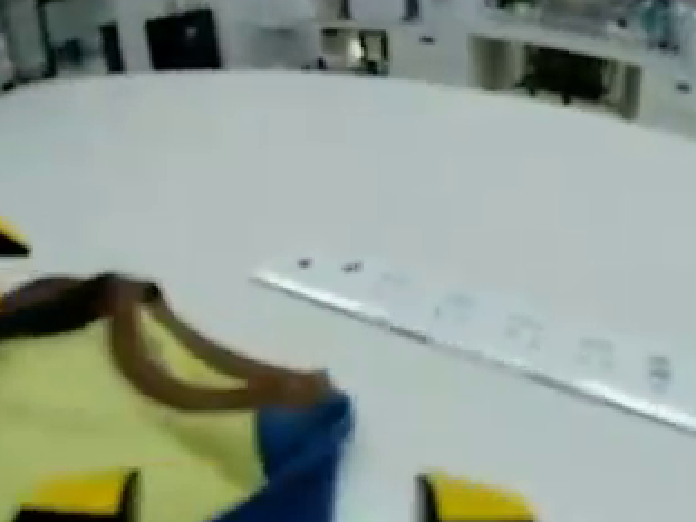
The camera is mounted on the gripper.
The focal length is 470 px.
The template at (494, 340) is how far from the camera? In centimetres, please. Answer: around 25.3 cm
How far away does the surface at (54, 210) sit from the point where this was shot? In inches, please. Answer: around 15.9 in
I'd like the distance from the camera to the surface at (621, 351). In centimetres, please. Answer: around 24.0 cm
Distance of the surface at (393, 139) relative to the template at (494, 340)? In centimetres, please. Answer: around 34.3 cm
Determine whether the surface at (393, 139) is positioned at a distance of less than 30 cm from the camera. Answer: no
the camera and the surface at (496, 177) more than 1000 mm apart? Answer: no
